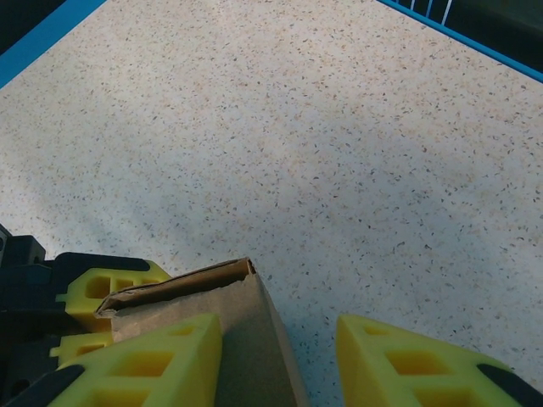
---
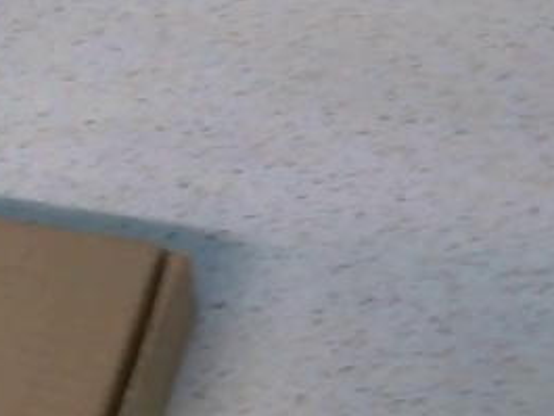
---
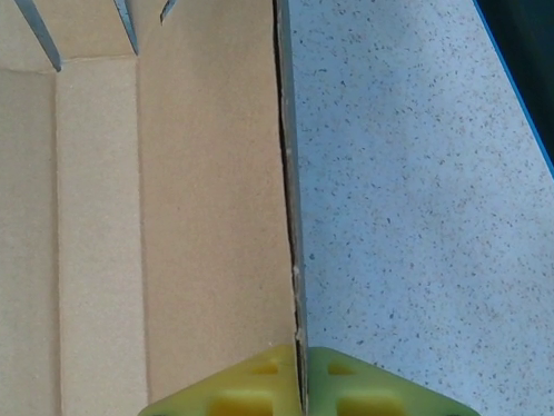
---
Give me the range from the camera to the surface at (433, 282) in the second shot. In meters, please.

About 0.373m from the camera.

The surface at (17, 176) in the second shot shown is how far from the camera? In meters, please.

About 0.428m.

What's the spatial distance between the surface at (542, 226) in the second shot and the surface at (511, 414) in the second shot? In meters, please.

approx 0.098m

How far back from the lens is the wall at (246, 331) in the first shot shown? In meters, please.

It's 0.096m away.

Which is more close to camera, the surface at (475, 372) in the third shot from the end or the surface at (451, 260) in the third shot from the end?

The surface at (475, 372) in the third shot from the end is nearer.

